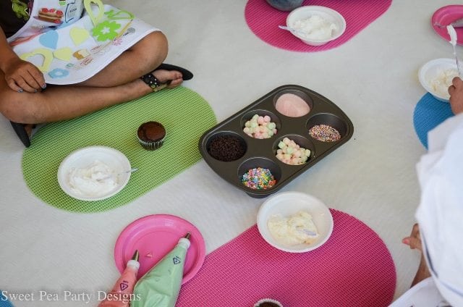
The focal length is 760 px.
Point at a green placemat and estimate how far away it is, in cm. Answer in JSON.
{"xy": [124, 139], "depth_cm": 164.9}
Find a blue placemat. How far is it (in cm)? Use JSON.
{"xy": [429, 116], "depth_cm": 168.7}
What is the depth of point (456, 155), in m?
1.059
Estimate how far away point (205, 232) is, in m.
1.503
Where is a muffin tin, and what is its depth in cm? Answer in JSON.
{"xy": [270, 145], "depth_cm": 157.7}
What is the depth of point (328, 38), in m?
1.830
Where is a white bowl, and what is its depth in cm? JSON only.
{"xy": [291, 208], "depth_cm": 150.9}
